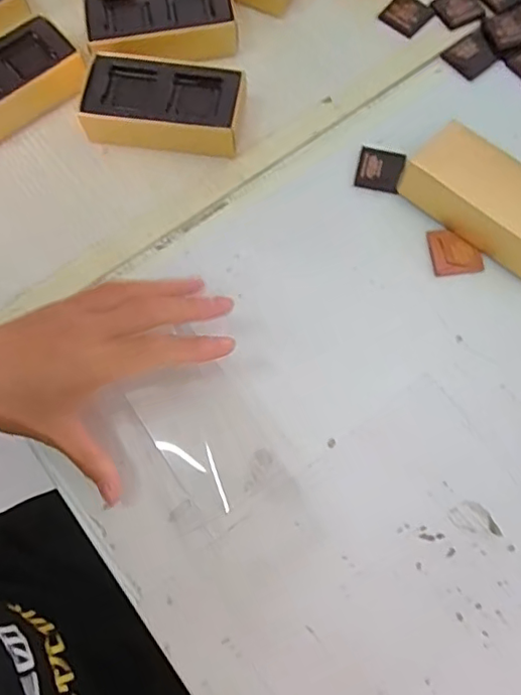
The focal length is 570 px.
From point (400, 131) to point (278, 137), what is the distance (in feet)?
0.306

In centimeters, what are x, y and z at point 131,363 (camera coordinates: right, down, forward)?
(-7.2, 0.9, 31.8)

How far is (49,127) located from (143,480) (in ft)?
0.945

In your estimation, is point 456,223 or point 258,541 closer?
point 258,541

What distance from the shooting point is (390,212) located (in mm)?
418

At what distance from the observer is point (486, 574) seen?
1.093 ft

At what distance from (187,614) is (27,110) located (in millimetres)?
377

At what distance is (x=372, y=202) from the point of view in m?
0.422

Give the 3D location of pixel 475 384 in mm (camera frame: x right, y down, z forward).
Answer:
(140, 24, 375)

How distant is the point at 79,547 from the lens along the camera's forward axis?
0.521m

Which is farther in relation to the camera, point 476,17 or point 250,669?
point 476,17

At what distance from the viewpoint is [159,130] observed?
0.417 meters

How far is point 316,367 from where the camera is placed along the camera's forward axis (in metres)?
0.377

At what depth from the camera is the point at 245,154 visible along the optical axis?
1.433 feet

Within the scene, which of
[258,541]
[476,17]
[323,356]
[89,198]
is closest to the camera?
[258,541]

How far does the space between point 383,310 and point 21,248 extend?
26.0 cm

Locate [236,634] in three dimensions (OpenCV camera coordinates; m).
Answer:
(-0.014, 0.165, 0.323)

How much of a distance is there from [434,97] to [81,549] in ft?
1.606

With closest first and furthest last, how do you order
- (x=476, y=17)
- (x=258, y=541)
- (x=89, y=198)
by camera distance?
(x=258, y=541), (x=89, y=198), (x=476, y=17)

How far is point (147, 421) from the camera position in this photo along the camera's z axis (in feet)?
1.156

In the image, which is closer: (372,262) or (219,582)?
(219,582)

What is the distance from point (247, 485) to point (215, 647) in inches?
3.64

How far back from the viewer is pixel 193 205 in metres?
0.422
